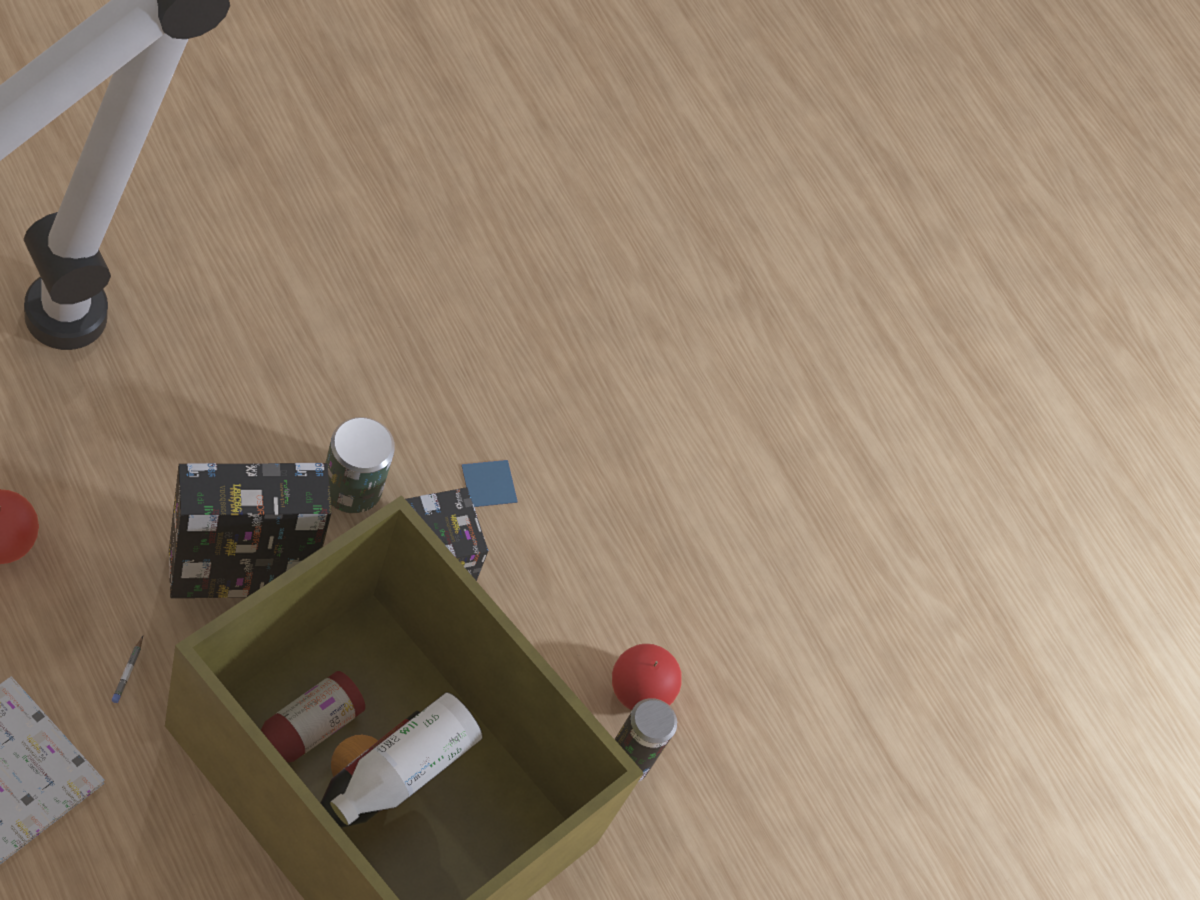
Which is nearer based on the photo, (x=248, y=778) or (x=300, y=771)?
(x=248, y=778)

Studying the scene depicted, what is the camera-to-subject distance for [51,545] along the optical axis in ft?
8.05

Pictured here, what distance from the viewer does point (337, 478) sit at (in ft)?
8.19

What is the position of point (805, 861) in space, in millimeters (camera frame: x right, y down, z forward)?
(236, 472, 2470)

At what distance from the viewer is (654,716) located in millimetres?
2369

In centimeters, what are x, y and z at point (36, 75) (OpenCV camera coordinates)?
(-55.6, -36.9, 212.2)

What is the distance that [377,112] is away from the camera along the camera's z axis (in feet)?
9.38

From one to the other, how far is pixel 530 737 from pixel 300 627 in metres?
0.28

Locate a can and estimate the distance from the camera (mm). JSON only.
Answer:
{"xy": [358, 464], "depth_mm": 2467}

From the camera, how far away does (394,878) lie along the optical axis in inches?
92.49

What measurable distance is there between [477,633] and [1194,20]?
5.417 ft

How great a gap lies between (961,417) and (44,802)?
1264 mm

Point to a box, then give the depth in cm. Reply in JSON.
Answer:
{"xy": [244, 525], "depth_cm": 231.7}

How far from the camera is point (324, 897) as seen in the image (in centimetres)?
225.8

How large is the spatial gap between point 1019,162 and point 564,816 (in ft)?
4.02

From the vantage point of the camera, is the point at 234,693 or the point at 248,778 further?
the point at 234,693

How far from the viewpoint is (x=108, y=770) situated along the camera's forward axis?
92.13 inches

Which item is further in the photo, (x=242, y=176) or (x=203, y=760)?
(x=242, y=176)

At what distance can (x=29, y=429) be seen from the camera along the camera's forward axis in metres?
2.52
